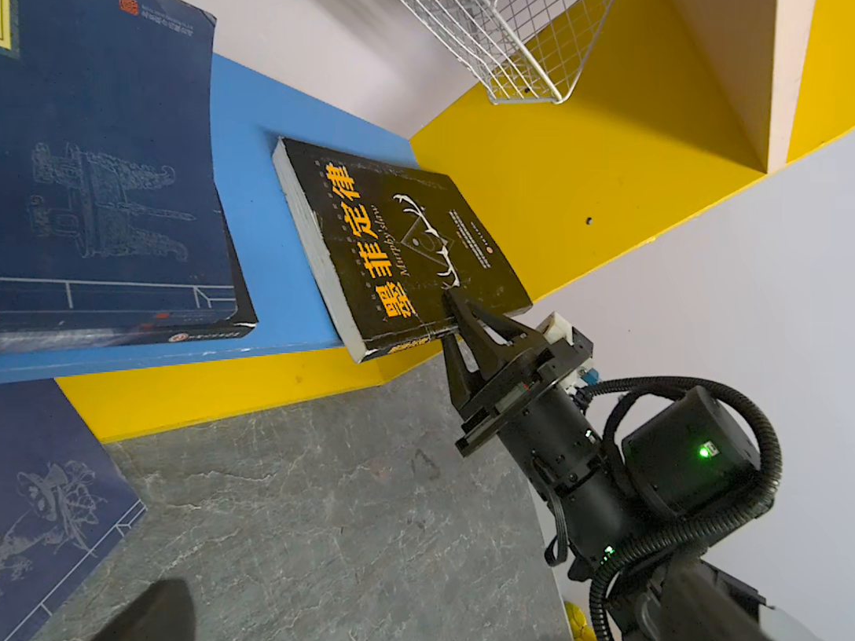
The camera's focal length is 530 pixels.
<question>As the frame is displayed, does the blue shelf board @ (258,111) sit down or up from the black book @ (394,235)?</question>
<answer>up</answer>
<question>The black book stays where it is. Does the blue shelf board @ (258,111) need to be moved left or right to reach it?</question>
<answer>right</answer>
